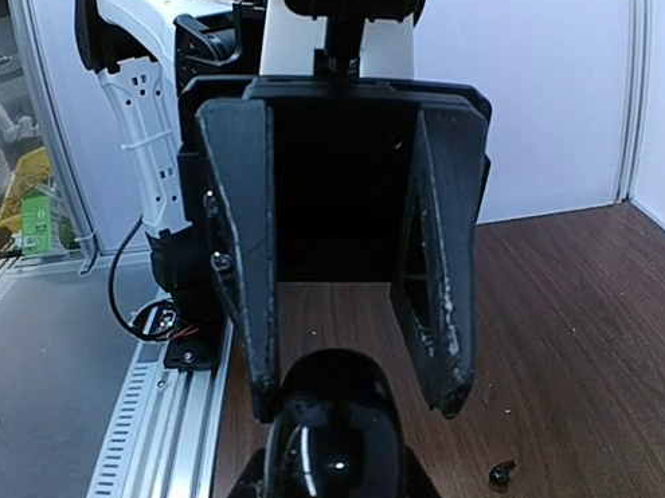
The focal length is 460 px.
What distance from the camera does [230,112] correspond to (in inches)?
4.39

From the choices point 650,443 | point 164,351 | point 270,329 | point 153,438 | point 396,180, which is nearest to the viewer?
point 270,329

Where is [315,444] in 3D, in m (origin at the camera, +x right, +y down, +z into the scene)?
(-0.003, 0.031, 0.068)

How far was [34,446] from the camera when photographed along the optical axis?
406mm

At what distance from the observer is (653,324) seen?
1.538ft

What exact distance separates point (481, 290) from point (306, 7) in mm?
531

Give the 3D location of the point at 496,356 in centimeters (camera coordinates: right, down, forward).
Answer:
(18.2, 12.1, 47.7)

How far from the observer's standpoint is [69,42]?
22.38 inches

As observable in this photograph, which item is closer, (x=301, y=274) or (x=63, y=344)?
(x=301, y=274)

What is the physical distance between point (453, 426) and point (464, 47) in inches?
20.95

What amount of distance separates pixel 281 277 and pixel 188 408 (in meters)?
0.368

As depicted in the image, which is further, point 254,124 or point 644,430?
point 644,430

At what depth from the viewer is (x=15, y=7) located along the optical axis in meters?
0.511

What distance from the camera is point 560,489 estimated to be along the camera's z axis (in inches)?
12.90

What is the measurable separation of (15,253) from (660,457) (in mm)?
1108

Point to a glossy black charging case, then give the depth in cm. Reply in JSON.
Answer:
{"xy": [335, 457], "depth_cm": 6.6}

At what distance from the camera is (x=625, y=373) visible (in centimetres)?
41.8

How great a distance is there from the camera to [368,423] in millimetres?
72
